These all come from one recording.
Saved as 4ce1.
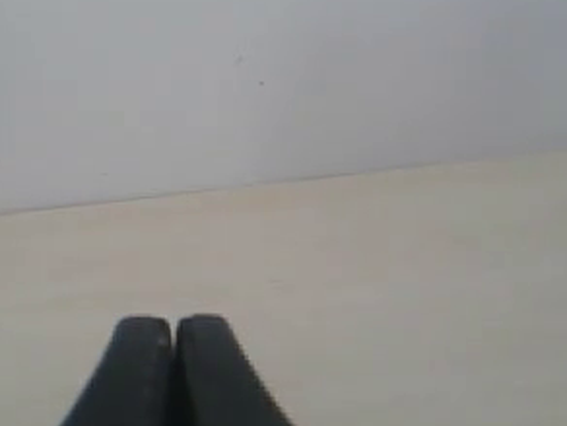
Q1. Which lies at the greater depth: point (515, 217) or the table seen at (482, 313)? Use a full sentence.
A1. Given point (515, 217) and the table seen at (482, 313), the farther one from the lens is point (515, 217).

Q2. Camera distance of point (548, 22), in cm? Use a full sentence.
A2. Measured from the camera, point (548, 22) is 71.5 centimeters away.

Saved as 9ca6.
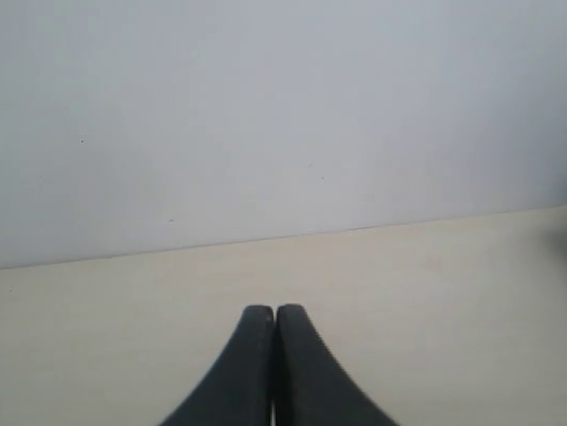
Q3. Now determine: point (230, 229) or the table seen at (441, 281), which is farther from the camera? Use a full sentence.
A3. Of point (230, 229) and the table seen at (441, 281), the camera is farther from point (230, 229).

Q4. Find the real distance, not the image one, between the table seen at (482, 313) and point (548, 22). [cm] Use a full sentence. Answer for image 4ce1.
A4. distance from the table seen at (482, 313) to point (548, 22) is roughly 25.7 centimeters

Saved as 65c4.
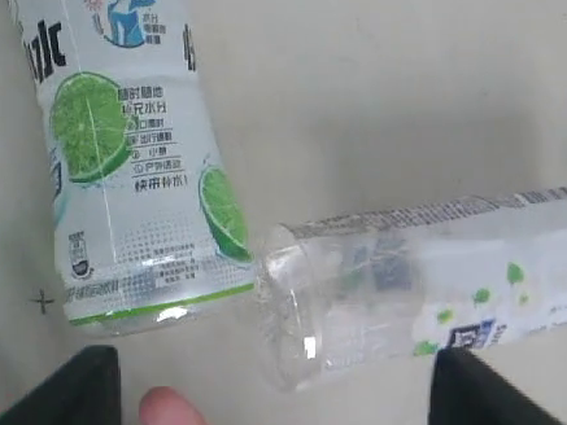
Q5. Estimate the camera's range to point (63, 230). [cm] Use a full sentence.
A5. The camera's distance to point (63, 230) comes out to 21.6 centimeters.

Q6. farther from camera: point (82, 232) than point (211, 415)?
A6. no

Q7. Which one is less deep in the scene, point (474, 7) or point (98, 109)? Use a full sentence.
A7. In this photo, of point (474, 7) and point (98, 109), the one closer to the camera is point (98, 109).

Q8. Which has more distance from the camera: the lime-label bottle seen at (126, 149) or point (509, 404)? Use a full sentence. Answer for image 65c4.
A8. Between point (509, 404) and the lime-label bottle seen at (126, 149), the object deeper in the scene is the lime-label bottle seen at (126, 149).

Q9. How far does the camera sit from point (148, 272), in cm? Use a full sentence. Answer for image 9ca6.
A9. Point (148, 272) appears at a camera distance of 66.2 centimeters.

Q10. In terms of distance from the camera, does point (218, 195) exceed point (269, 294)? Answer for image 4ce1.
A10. yes

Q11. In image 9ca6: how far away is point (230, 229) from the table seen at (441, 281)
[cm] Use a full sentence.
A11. distance from the table seen at (441, 281) to point (230, 229) is roughly 28.8 centimeters

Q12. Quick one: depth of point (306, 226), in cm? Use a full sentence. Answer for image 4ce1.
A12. The estimated depth of point (306, 226) from the camera is 66.7 centimeters.

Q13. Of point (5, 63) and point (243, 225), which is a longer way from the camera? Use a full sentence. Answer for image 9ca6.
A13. Comparing point (5, 63) with point (243, 225), the object at greater depth is point (243, 225).

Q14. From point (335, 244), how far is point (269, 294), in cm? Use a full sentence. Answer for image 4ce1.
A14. The segment joining point (335, 244) and point (269, 294) has a length of 7.5 centimeters.

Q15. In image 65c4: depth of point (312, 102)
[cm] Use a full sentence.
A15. In camera coordinates, point (312, 102) has a depth of 30.5 centimeters.

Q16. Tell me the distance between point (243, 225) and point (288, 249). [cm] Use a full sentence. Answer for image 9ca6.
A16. As the crow flies, point (243, 225) to point (288, 249) is 7.7 centimeters.

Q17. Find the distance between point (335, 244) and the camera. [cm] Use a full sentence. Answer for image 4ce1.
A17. Point (335, 244) is at a depth of 64.3 centimeters.

